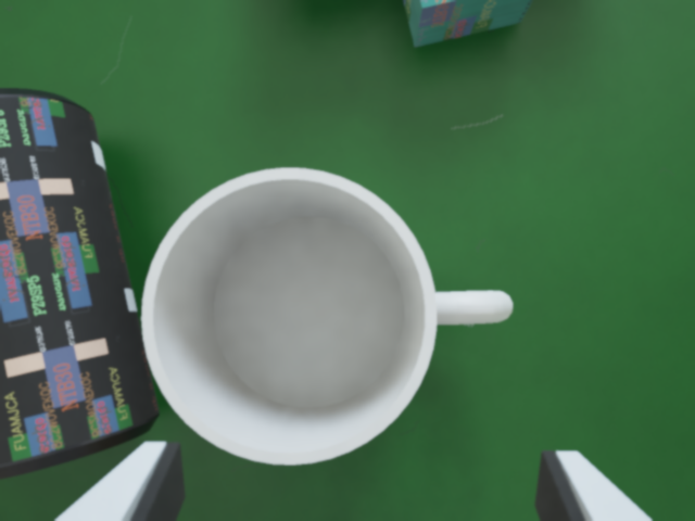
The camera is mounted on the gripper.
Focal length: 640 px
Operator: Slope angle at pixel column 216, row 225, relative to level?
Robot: Approximately 89°.
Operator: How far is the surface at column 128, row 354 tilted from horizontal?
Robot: Approximately 76°.
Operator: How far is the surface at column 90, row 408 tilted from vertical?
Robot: Approximately 47°.
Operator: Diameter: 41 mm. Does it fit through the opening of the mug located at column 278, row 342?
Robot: Yes.
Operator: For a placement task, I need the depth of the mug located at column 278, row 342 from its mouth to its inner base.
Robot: Approximately 67 mm.
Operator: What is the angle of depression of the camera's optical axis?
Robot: Approximately 86°.
